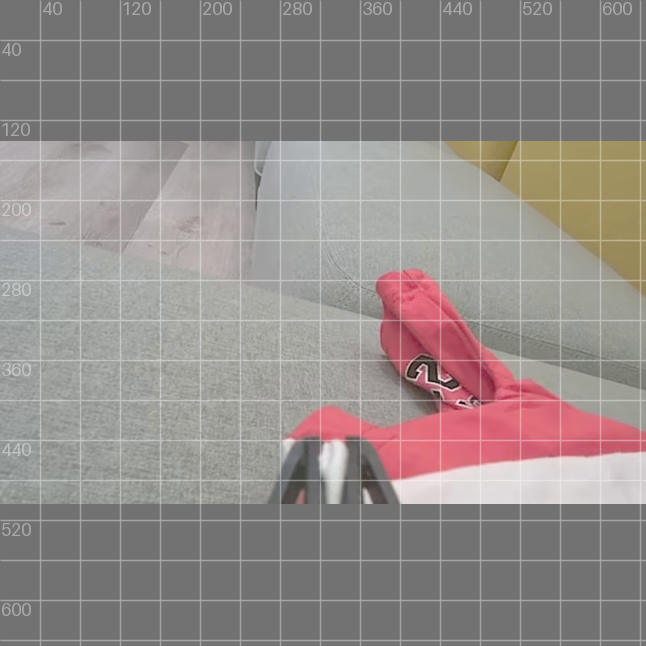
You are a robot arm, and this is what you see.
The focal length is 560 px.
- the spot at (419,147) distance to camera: 129 centimeters
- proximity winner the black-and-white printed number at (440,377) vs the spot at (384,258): the black-and-white printed number at (440,377)
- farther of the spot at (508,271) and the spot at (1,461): the spot at (508,271)
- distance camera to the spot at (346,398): 25 centimeters
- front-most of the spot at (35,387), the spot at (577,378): the spot at (35,387)
